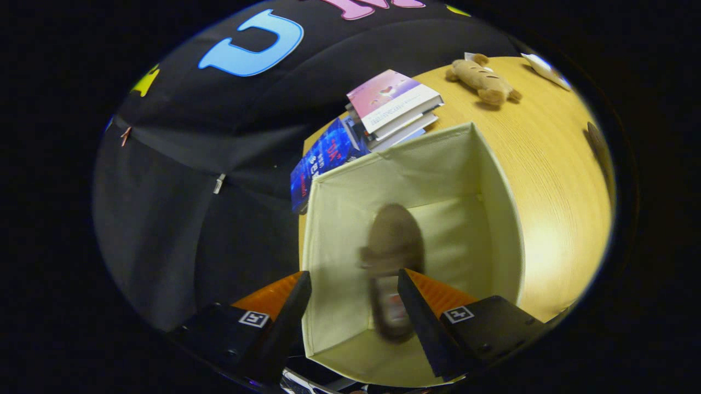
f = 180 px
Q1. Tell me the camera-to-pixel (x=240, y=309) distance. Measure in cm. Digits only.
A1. 6.4

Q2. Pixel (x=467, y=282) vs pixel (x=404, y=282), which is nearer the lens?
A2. pixel (x=404, y=282)

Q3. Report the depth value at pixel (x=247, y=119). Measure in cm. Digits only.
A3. 55.1

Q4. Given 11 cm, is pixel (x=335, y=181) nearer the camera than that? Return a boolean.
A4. false

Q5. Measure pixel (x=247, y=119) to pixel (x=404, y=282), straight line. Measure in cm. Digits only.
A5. 78.5

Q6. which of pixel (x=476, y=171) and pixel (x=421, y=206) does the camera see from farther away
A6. pixel (x=421, y=206)

